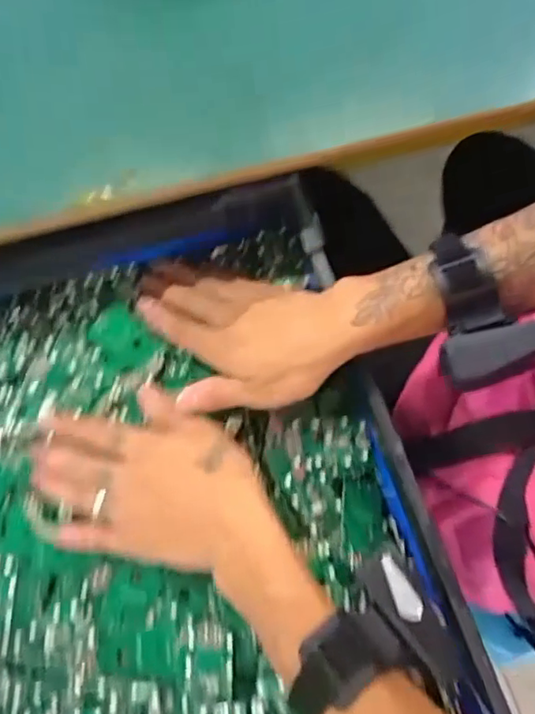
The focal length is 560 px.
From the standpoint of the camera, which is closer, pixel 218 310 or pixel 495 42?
pixel 218 310

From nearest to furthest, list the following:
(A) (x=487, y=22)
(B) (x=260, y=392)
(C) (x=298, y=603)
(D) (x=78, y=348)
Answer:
1. (C) (x=298, y=603)
2. (B) (x=260, y=392)
3. (D) (x=78, y=348)
4. (A) (x=487, y=22)

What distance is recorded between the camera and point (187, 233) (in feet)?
1.523

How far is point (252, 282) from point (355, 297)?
98 mm

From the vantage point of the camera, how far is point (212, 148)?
2.416 ft

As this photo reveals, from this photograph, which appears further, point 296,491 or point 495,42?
point 495,42

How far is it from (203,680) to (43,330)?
0.871 feet

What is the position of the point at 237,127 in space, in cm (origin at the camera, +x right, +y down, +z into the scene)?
(-4.2, -31.3, 70.9)

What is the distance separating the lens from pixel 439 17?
0.591 metres

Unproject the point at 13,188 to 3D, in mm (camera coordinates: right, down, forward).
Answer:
(-358, -241, 746)

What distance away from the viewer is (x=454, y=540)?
0.478 meters

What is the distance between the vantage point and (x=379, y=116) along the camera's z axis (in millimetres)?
718

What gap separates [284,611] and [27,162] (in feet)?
2.081

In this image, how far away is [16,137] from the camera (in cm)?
67.0

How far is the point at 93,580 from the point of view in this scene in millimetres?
423

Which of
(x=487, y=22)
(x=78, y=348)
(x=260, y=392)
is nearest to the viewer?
(x=260, y=392)

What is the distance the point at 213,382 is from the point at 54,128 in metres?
0.462

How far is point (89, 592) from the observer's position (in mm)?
418

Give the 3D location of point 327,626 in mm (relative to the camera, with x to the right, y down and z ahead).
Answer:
(31, 137, 332)

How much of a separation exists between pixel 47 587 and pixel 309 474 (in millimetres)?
201

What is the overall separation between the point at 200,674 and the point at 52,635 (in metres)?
0.099

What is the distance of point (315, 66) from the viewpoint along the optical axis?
2.067ft

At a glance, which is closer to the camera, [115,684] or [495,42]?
[115,684]
